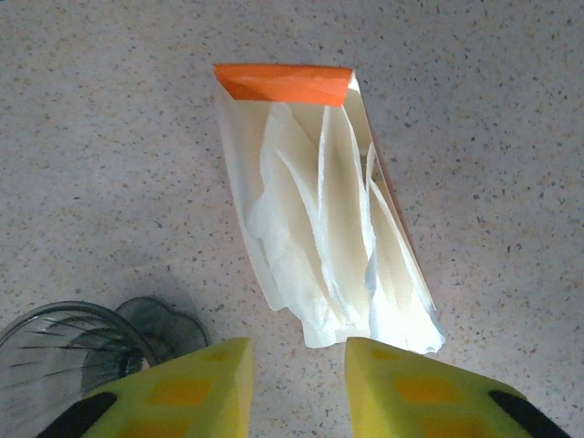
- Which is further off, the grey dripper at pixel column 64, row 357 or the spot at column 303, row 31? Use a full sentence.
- Seen from the camera, of the grey dripper at pixel column 64, row 357 and the spot at column 303, row 31 the further one is the spot at column 303, row 31.
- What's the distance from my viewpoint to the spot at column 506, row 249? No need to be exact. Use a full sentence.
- From the lens, the spot at column 506, row 249 is about 23 cm away.
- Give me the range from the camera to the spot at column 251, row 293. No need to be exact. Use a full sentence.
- The camera sees the spot at column 251, row 293 at a depth of 25 cm.
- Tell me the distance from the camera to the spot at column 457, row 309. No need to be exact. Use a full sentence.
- Judging by eye, the spot at column 457, row 309 is 23 cm from the camera.
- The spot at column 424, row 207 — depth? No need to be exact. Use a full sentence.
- The spot at column 424, row 207 is at a depth of 24 cm.
